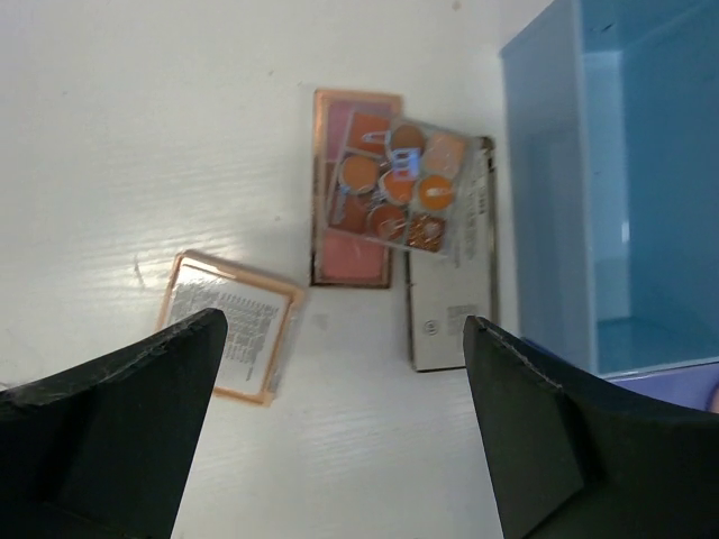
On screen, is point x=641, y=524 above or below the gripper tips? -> below
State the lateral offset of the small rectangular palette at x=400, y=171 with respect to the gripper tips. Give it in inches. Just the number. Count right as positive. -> 1.0
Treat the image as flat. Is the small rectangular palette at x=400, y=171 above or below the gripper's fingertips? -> above
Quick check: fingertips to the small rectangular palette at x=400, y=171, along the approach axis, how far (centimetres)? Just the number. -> 10.3
